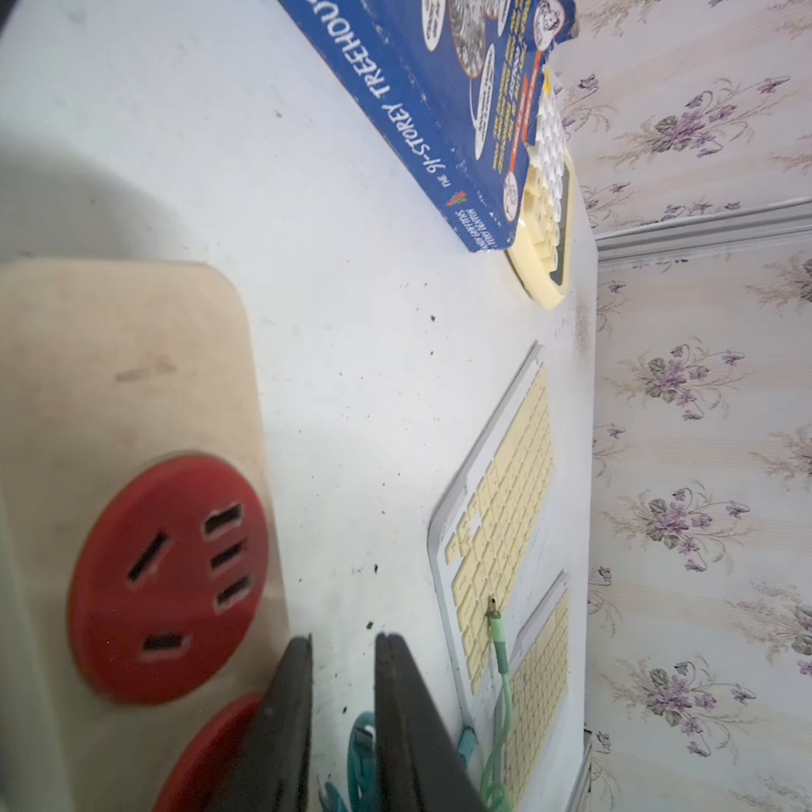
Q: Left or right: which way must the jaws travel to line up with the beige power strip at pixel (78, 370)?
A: I'd say left.
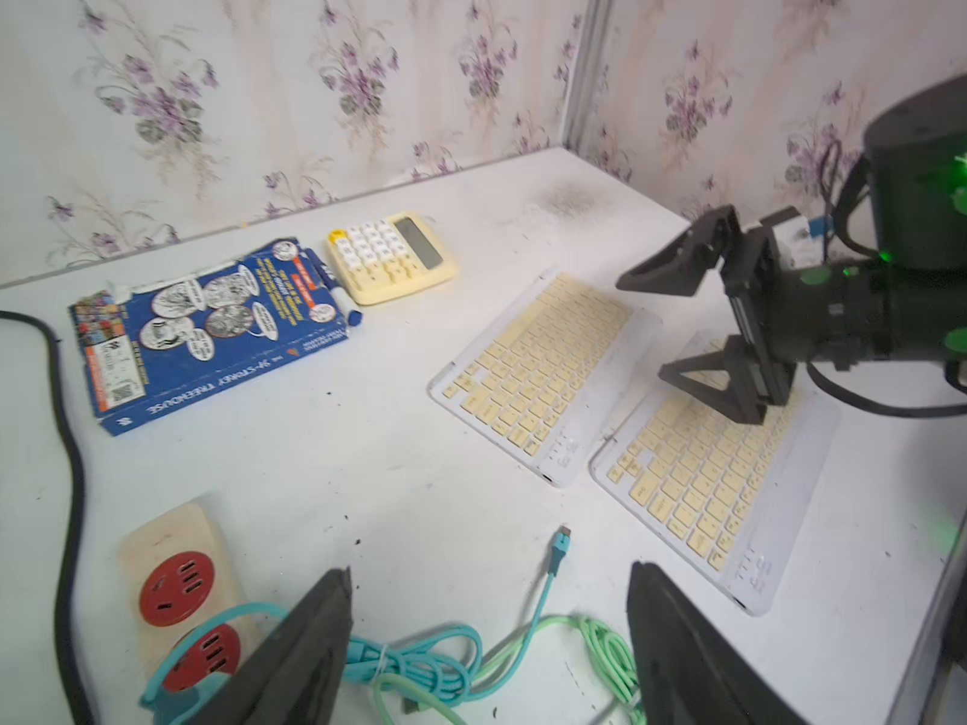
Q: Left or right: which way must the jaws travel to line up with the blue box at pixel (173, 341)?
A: I'd say left.
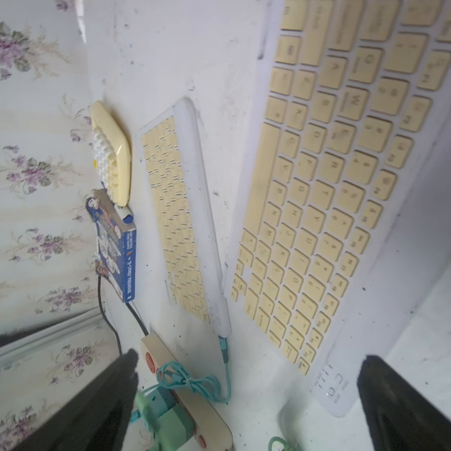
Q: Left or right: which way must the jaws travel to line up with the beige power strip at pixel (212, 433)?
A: I'd say left.
